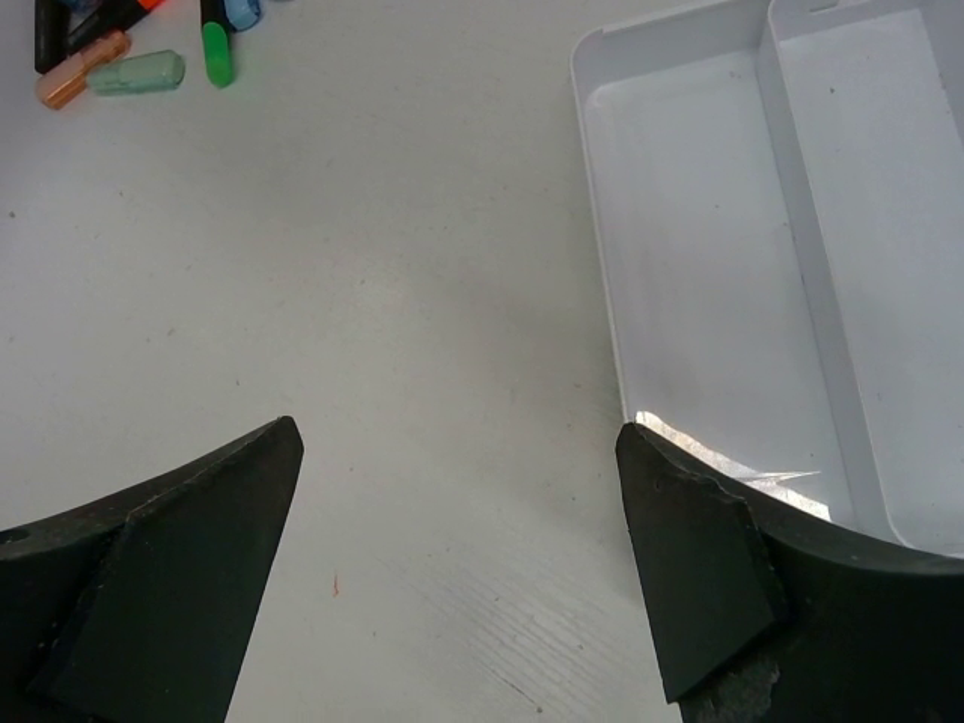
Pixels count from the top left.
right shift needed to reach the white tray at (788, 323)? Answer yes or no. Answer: yes
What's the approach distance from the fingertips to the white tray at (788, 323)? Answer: The white tray at (788, 323): 115 millimeters.
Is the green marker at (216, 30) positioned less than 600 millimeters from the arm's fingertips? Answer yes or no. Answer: yes
